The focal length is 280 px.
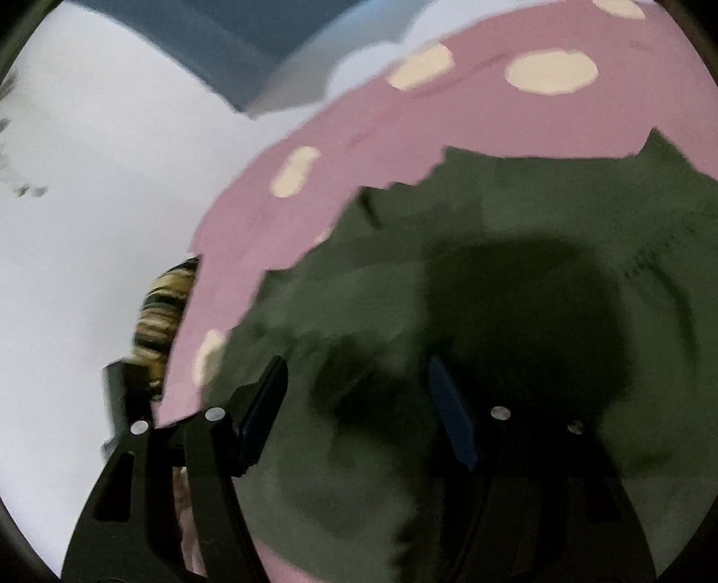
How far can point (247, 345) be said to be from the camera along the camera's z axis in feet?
0.829

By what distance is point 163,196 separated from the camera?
884 millimetres

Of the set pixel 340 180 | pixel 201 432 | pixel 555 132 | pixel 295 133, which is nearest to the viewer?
pixel 201 432

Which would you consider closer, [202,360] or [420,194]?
[420,194]

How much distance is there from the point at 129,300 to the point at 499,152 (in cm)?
113.6

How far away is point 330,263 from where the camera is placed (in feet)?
0.726

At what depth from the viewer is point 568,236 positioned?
112 millimetres

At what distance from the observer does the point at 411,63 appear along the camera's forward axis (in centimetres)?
29.8

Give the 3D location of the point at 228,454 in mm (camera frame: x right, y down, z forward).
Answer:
(-38, 47, 64)

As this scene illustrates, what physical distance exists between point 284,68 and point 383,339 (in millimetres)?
704

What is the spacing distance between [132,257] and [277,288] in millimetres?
951

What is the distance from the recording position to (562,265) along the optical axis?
0.359 ft

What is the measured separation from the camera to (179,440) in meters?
0.064

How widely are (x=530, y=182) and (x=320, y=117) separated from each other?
0.446 meters

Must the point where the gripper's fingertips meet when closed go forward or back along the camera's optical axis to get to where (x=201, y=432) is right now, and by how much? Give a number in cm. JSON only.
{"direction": "back", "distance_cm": 6.4}

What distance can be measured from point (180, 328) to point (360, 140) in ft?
1.865

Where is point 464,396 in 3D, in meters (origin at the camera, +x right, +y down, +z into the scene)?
(0.034, 0.034, 0.082)

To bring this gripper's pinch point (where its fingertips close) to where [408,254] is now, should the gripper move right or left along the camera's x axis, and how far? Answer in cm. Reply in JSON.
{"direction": "right", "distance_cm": 2.9}

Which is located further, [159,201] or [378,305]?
[159,201]

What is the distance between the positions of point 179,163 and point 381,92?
863mm

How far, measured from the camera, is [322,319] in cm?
19.4

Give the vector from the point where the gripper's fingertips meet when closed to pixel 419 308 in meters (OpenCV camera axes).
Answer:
(0.031, -0.028, 0.019)

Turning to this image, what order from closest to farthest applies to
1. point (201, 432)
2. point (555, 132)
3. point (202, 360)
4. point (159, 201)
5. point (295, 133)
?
point (201, 432), point (555, 132), point (202, 360), point (295, 133), point (159, 201)

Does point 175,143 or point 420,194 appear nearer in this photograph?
point 420,194

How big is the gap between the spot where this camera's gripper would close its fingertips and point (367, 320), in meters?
0.042

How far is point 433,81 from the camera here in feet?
0.849

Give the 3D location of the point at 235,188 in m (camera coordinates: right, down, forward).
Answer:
(-0.321, -0.268, 0.627)
